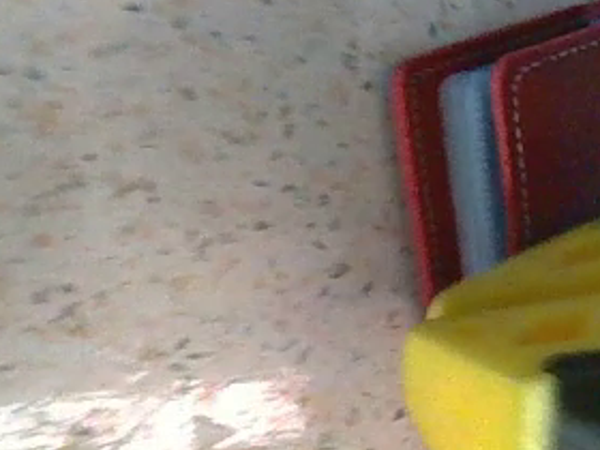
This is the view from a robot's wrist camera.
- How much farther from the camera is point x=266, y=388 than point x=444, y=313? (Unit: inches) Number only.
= 1.1
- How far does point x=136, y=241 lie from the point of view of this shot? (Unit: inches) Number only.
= 5.9
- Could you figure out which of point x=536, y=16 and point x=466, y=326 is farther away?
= point x=536, y=16
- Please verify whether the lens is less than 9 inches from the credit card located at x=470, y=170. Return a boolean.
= true
